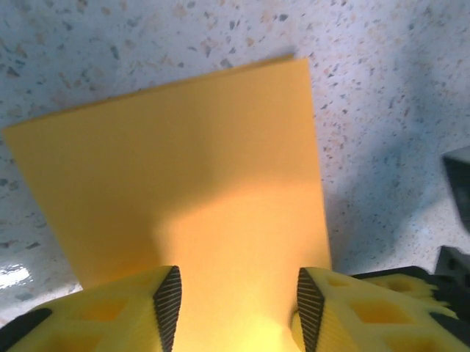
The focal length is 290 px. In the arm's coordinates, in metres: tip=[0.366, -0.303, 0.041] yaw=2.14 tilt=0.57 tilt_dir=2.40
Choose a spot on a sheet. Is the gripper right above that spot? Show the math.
Sheet: at (183, 169)
Going straight down, the gripper lands at: (206, 244)
Error right in the image ~ -0.007 m
Error up in the image ~ 0.032 m
Image right, in the arm's axes = (cos(yaw), sin(yaw)) = (cos(2.14), sin(2.14)) = (-0.539, 0.842)
Image up, in the arm's axes = (-sin(yaw), cos(yaw)) = (-0.842, -0.539)
Move = error right * image right + error up * image up = -0.007 * (-0.539, 0.842) + 0.032 * (-0.842, -0.539) = (-0.023, -0.023) m
Target = tip + move = (0.366, -0.303) + (-0.023, -0.023) = (0.343, -0.326) m
Distance to move = sqrt((-0.023)**2 + (-0.023)**2) = 0.033 m
Lined up (within 0.02 m)? 0.033 >= 0.02, so no
